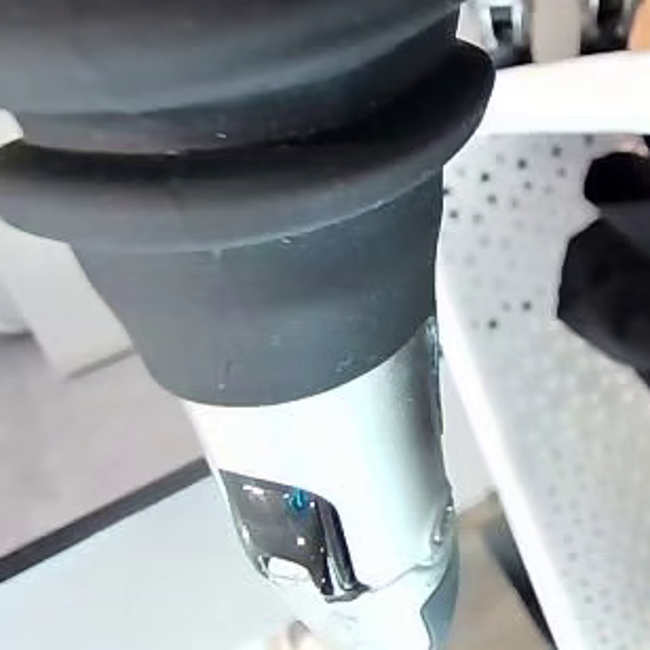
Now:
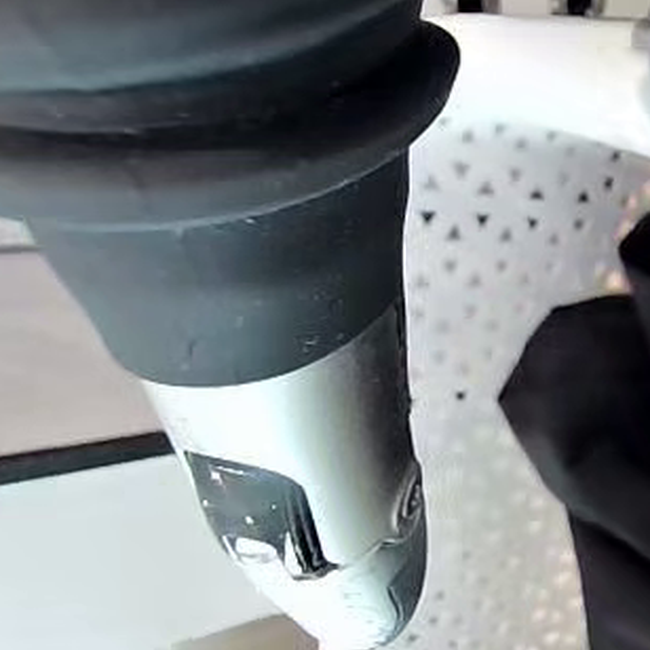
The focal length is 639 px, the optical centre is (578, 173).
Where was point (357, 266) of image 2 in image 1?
on the gripper
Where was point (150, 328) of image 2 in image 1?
on the gripper
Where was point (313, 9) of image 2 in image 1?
on the gripper
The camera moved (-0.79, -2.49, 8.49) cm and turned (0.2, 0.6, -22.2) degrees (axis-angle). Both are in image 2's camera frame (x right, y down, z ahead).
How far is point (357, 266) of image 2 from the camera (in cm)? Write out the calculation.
In image 1: it moves with the camera, so can't triangulate
Depth by eye ~ 6.2 cm
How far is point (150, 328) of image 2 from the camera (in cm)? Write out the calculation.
In image 1: it moves with the camera, so can't triangulate
Depth by eye ~ 5.8 cm
